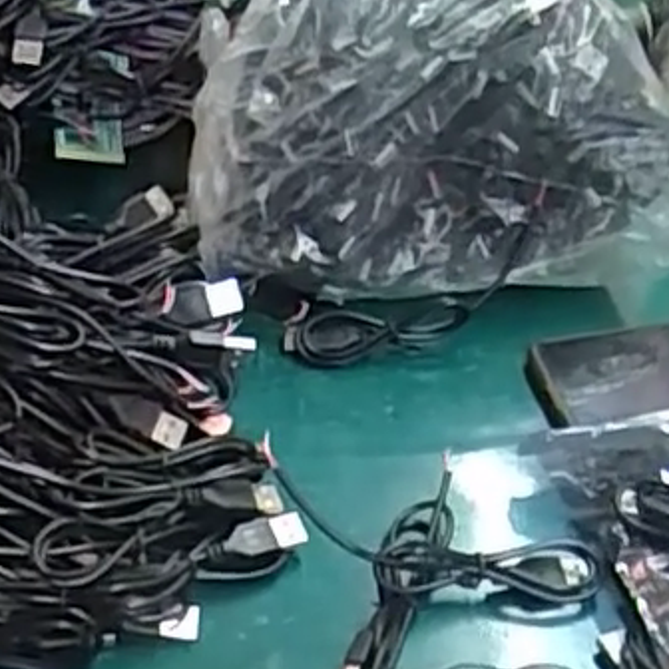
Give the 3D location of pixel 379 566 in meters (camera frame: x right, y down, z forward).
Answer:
(0.016, 0.081, 0.407)

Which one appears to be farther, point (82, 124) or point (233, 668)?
point (82, 124)

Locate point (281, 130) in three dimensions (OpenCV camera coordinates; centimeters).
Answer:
(-2.2, -8.8, 50.2)

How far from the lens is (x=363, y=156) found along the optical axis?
1.642 ft

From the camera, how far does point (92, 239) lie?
0.473 m

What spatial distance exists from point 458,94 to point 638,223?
3.95 inches

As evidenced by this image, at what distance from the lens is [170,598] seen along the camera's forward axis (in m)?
0.406

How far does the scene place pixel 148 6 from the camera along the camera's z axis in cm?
59.6

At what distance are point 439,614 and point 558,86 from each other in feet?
0.740

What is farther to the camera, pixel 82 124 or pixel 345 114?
pixel 82 124

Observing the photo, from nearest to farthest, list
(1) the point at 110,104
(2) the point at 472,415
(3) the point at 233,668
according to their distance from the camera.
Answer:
(3) the point at 233,668 → (2) the point at 472,415 → (1) the point at 110,104

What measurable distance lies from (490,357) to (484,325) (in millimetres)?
16

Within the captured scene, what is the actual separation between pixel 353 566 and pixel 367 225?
0.536 ft

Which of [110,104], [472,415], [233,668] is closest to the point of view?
[233,668]

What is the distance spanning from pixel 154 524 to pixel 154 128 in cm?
24.2

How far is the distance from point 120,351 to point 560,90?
0.216 meters

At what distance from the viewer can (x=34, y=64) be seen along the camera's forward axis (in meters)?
0.547

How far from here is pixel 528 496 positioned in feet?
1.512

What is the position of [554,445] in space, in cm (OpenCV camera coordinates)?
(8.6, 4.3, 45.5)

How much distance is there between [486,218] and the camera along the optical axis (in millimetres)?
523

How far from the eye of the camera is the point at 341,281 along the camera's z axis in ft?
1.732

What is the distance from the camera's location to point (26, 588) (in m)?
0.387

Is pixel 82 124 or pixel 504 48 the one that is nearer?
pixel 504 48
